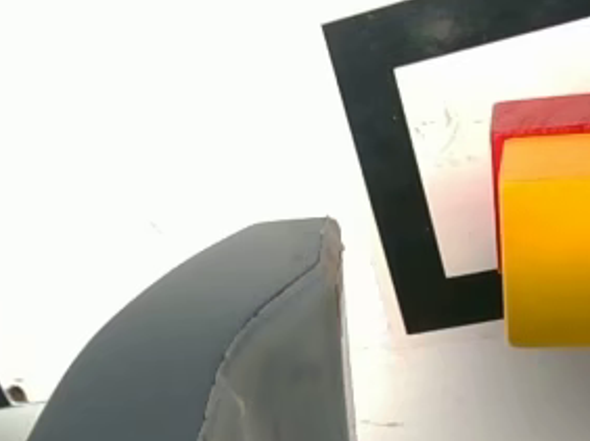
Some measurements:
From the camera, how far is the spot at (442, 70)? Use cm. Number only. 24.9
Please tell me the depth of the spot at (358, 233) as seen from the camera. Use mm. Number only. 272
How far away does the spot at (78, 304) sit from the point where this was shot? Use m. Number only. 0.308
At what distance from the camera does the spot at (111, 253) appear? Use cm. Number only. 29.8
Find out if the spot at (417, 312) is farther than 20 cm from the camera Yes.
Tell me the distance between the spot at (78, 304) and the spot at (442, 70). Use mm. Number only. 159
